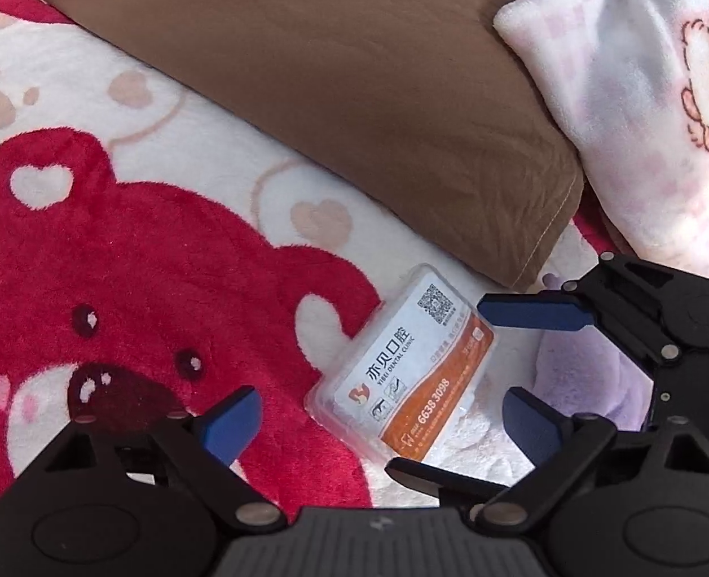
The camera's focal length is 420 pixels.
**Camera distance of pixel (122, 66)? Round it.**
The depth of pixel (122, 66) is 8 in.

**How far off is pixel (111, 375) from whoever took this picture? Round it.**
The distance between the lens and pixel (111, 375) is 6 in.

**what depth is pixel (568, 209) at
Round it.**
Along the camera's viewing axis, pixel (568, 209) is 9 in out.

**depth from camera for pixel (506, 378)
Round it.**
The camera depth at pixel (506, 378) is 9 in.

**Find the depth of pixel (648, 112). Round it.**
Pixel (648, 112) is at a depth of 7 in.

